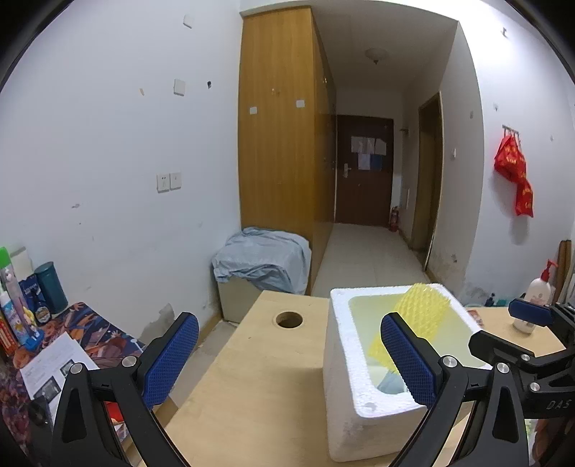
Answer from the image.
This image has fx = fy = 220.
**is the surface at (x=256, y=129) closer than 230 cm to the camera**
Yes

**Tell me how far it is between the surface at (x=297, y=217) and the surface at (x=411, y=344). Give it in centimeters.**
158.2 cm

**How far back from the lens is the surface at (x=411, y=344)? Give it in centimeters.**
7.7 cm

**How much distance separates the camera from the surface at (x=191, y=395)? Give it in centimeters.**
27.1 cm

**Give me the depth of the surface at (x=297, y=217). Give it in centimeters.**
163.3 cm

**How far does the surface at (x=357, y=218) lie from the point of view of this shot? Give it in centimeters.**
394.5 cm

